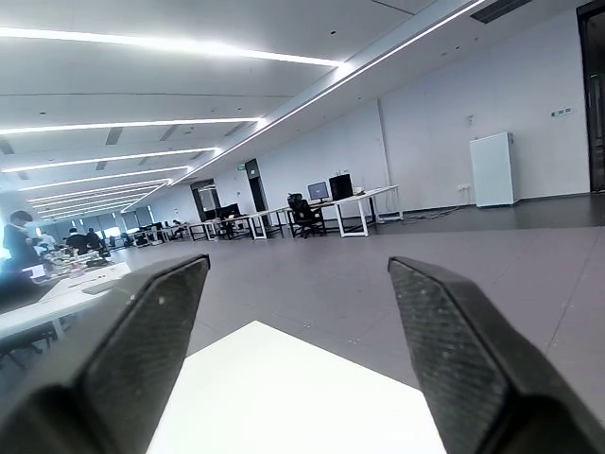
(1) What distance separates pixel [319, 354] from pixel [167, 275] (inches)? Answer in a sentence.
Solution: In the real scene, pixel [319, 354] and pixel [167, 275] are separated by 24.4 in, point to point.
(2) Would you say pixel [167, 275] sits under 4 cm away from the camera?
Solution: No.
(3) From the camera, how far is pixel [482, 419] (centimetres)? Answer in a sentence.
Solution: Seen from the camera, pixel [482, 419] lies at a depth of 5.8 cm.
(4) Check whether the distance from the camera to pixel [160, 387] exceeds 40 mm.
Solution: Yes.
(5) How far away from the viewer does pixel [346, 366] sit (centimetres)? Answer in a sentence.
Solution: Looking through the camera, pixel [346, 366] is about 57.7 cm away.
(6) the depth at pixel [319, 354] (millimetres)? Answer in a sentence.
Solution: The range from the camera to pixel [319, 354] is 642 mm.
